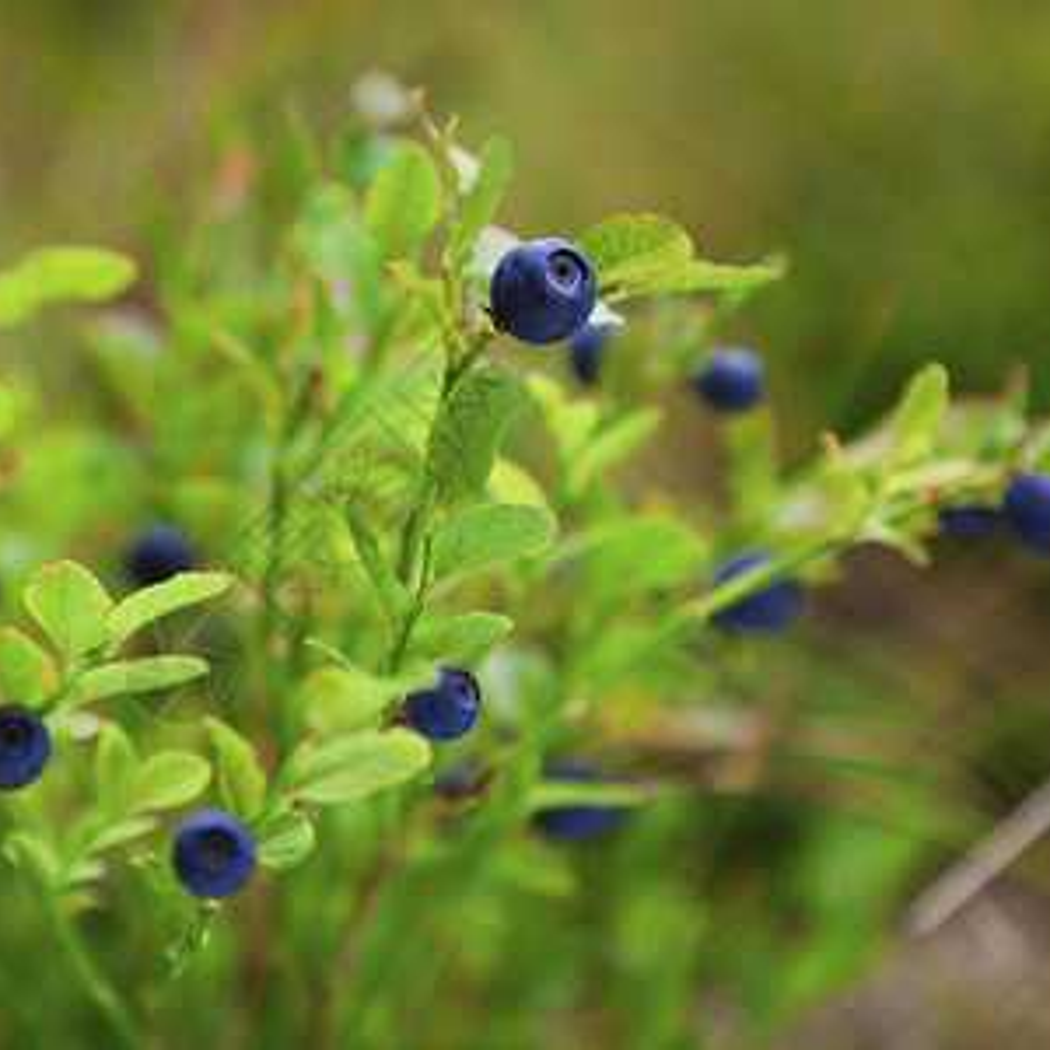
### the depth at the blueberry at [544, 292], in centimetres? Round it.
Close to 16 cm.

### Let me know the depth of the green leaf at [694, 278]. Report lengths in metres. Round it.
It's 0.17 m away.

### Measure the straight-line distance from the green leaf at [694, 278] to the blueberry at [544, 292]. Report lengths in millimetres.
Close to 16 mm.

